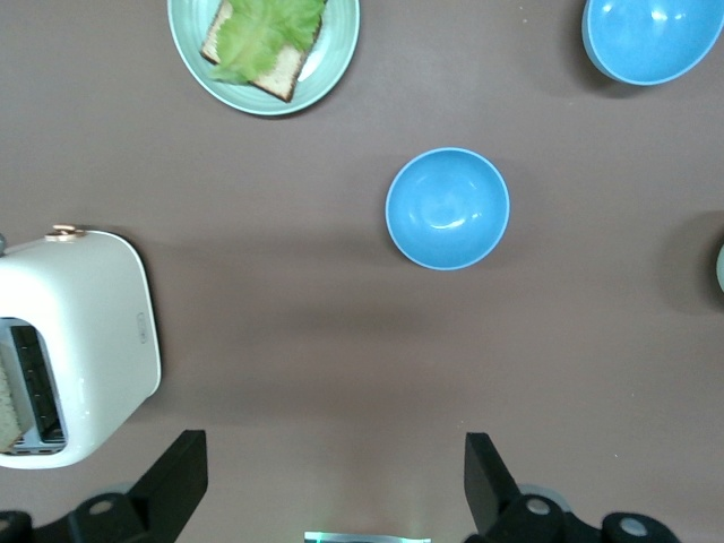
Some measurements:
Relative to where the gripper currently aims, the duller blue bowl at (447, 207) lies 106 millimetres right and 112 millimetres up.
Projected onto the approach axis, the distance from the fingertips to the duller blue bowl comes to 362 millimetres.
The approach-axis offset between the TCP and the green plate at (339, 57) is 334 millimetres.
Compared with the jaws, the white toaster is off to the left.
